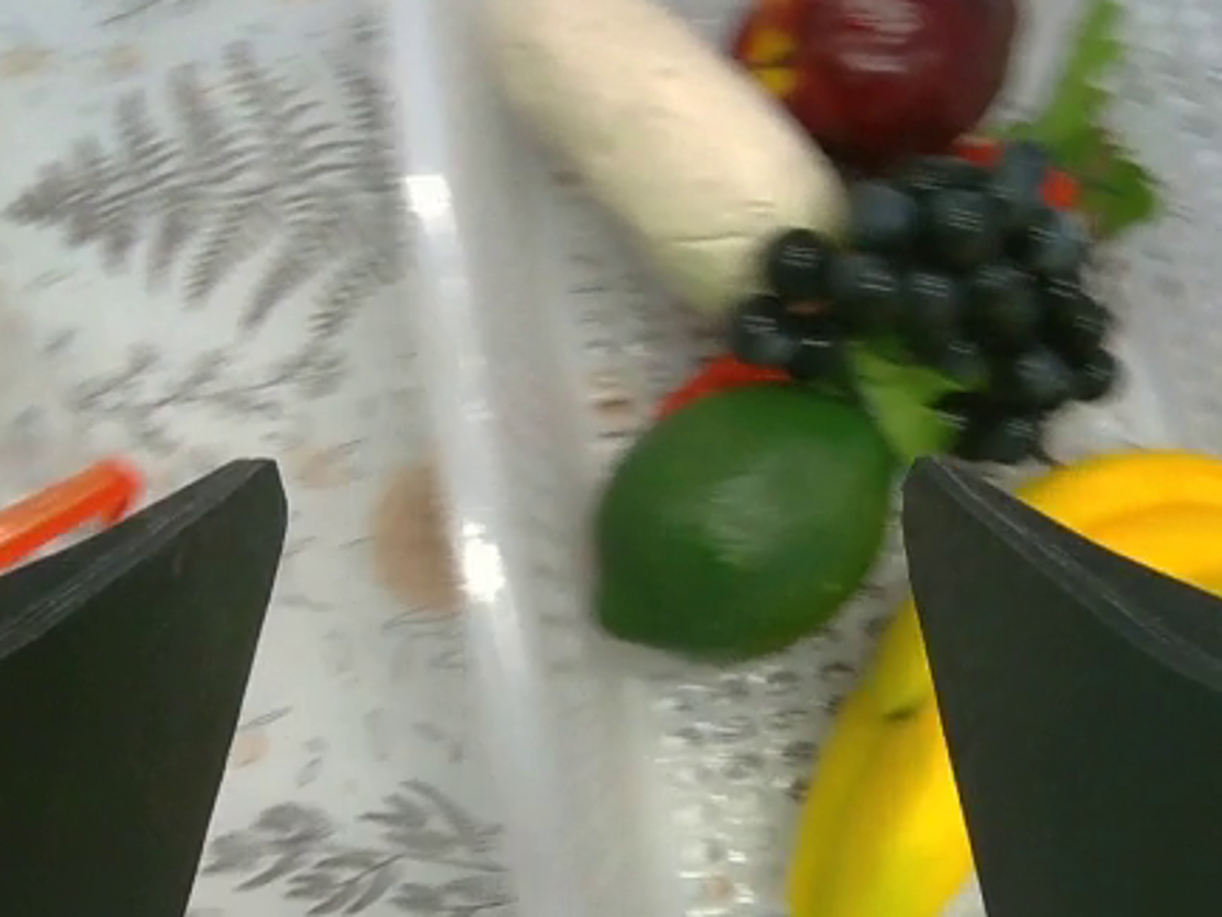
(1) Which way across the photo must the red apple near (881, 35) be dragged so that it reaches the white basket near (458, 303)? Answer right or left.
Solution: left
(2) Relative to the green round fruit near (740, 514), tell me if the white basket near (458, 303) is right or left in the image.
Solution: left
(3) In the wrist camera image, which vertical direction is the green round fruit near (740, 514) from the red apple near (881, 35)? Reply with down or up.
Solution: down
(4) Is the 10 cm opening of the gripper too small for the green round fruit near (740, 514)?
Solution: no
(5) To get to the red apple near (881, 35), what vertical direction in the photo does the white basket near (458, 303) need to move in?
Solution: up
